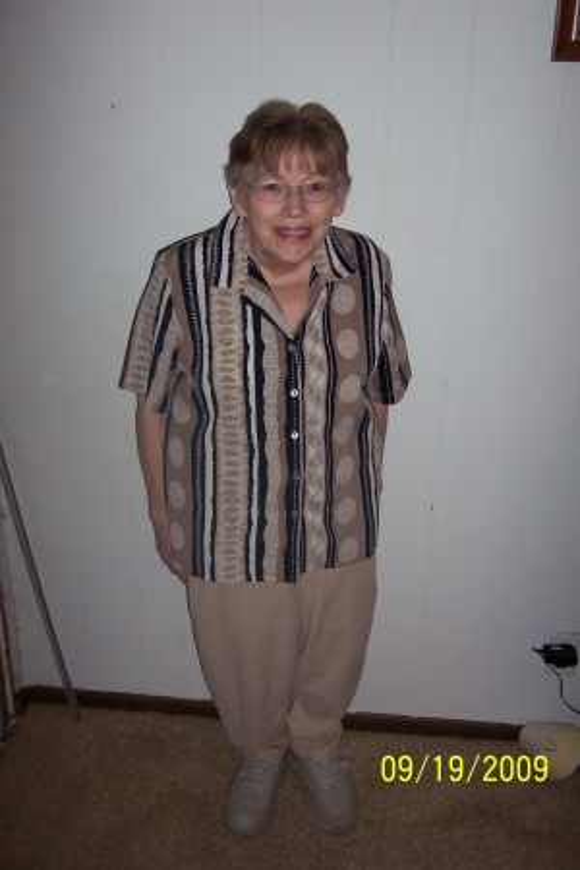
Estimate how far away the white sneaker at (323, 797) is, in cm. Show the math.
Opposite edges: (291, 752), (331, 832)
Actual size parallel to the image plane ≈ 20.3 cm
Size in the image = √((331 - 291)² + (832 - 752)²) = 89 px
Focal length ≈ 920 px
Depth = focal length × actual size / size in the image = 920 × 20.3 / 89 = 209.8 cm
